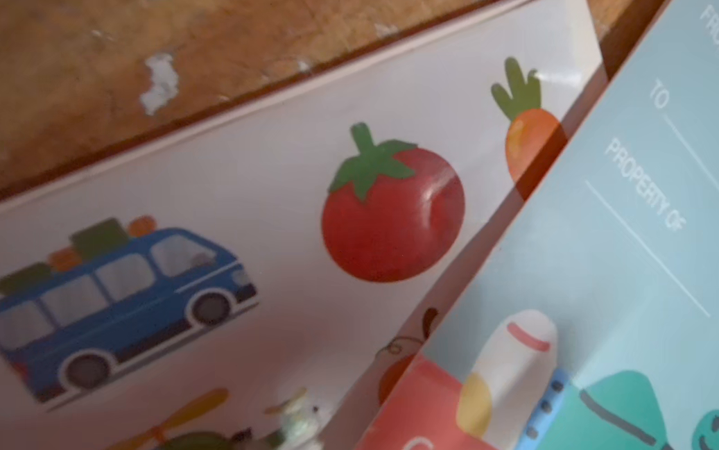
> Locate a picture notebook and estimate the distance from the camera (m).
(104,277), 0.105 m
